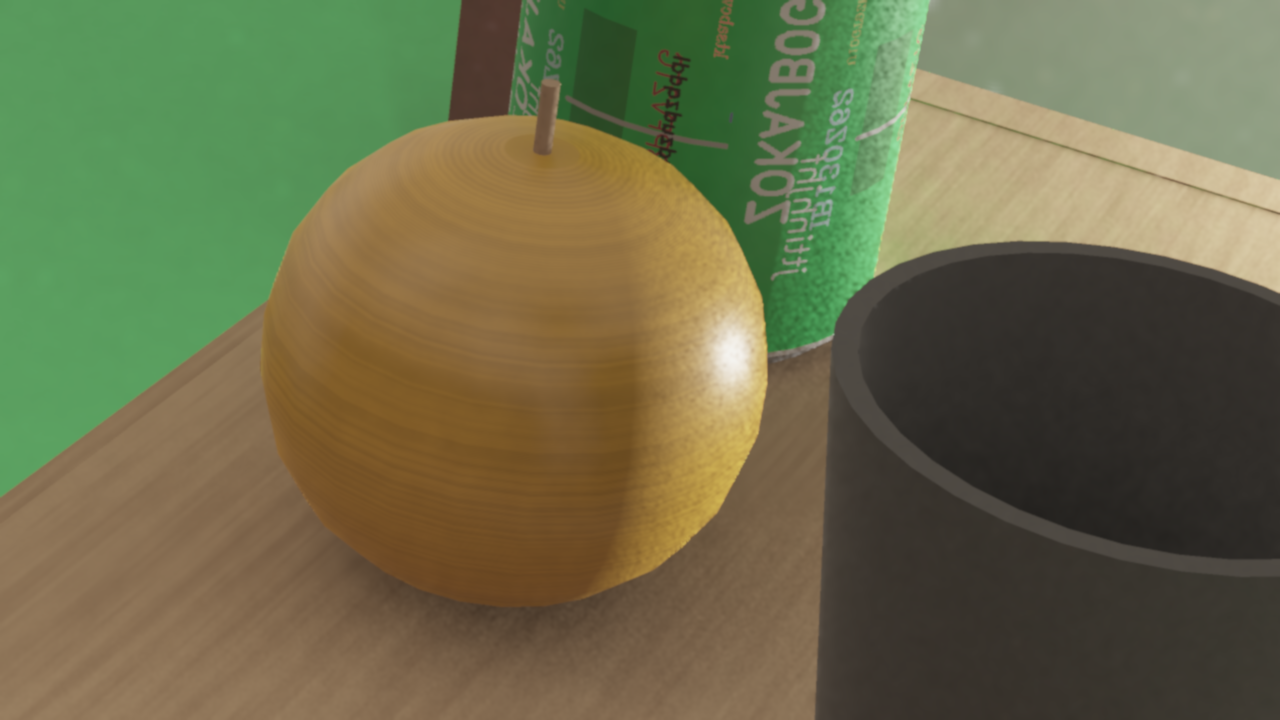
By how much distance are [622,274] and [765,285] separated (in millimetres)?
92

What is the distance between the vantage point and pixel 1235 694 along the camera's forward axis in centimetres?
29.3

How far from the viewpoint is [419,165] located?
37.8 cm

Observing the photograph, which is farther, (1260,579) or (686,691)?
(686,691)

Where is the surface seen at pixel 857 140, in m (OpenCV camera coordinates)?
(0.035, -0.035, 0.452)

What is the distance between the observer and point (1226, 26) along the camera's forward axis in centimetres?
318.1

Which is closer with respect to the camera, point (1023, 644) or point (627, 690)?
point (1023, 644)

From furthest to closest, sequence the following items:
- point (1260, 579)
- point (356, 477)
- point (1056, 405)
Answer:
point (356, 477)
point (1056, 405)
point (1260, 579)

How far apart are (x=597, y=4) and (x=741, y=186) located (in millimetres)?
37

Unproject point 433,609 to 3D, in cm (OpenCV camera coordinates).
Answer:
(-2.9, 3.5, 39.9)

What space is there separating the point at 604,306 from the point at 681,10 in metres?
0.08

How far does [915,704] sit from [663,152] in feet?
0.52

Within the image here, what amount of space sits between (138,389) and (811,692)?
98.65 inches

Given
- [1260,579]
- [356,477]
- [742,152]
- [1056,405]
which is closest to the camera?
[1260,579]

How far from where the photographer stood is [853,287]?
18.58 inches

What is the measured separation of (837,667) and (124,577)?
0.398 feet

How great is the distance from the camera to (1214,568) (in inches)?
11.14

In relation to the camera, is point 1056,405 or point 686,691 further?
point 686,691

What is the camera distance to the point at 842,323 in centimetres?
31.7

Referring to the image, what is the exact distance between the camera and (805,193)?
0.45m

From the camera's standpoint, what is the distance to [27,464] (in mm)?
2700

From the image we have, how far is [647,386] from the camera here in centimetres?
36.7

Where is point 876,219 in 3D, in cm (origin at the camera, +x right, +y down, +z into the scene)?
(3.9, -2.3, 47.0)
